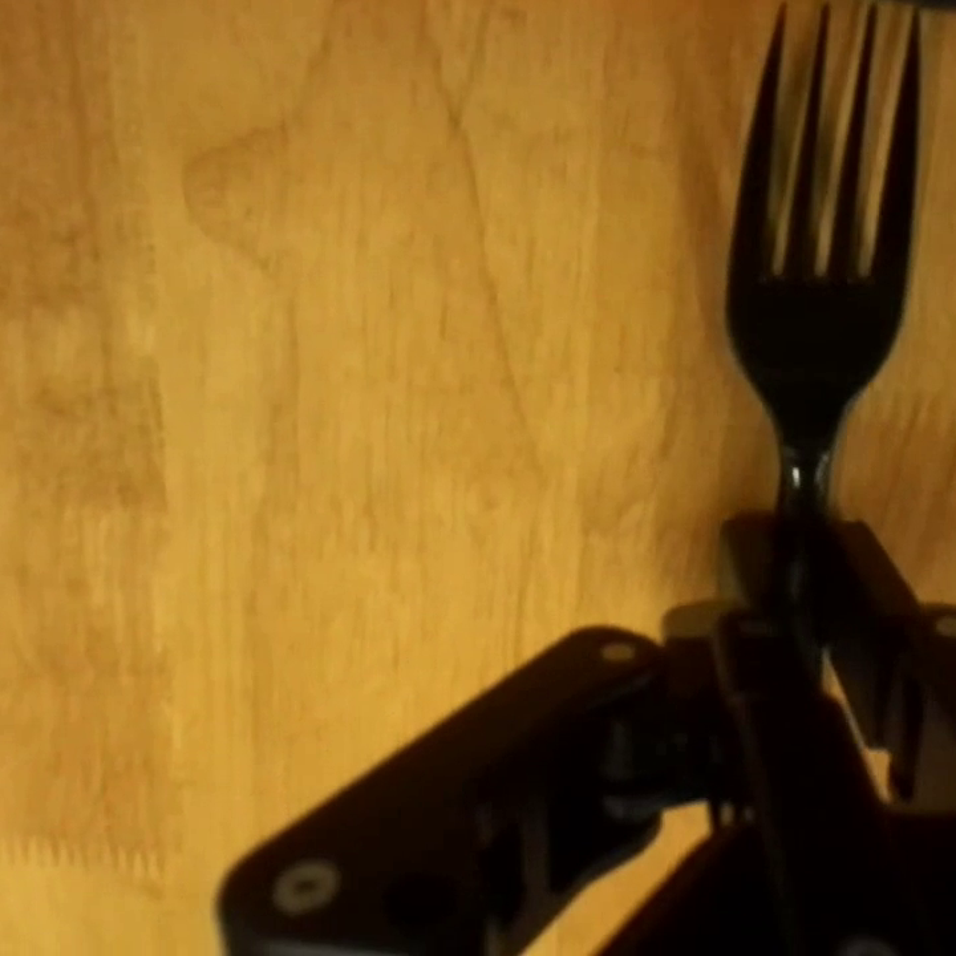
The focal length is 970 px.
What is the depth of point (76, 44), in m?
0.161
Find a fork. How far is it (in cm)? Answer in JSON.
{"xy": [810, 316], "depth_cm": 15.7}
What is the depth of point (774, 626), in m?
0.128
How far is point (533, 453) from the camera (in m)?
0.172
